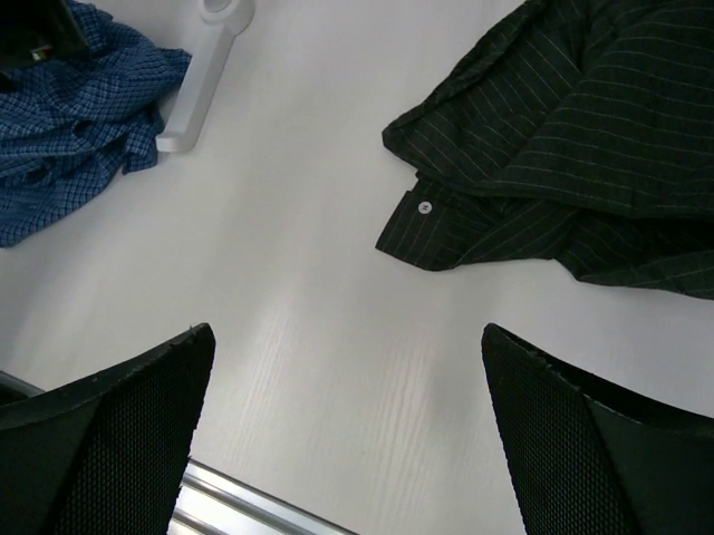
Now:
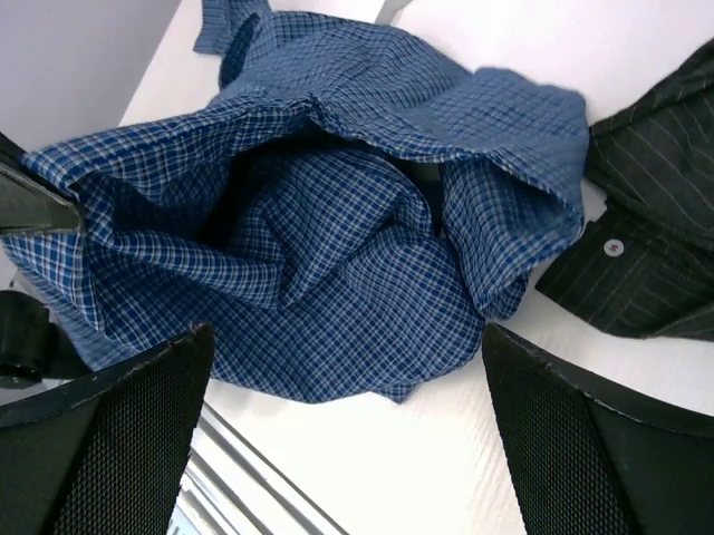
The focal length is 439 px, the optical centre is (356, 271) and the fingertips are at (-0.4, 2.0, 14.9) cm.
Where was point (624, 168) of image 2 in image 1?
[423, 148]
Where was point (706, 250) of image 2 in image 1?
[479, 197]
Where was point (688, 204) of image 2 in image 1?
[464, 167]
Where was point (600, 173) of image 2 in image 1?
[408, 153]
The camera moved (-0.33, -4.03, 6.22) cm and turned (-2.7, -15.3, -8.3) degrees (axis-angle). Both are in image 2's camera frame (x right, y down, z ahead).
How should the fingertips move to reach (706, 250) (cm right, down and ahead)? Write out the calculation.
Match in image 1: (479, 197)
Lens distortion: too large to triangulate
Depth by eye ≈ 24.4 cm
Right of the camera ≈ 19.8 cm
Down from the camera ≈ -1.2 cm
From the fingertips = (right, down, depth) - fingertips = (19.8, -1.2, 24.4) - (-0.4, 2.0, 14.9) = (20.2, -3.2, 9.5) cm
Would the fingertips close on that exact spot? no
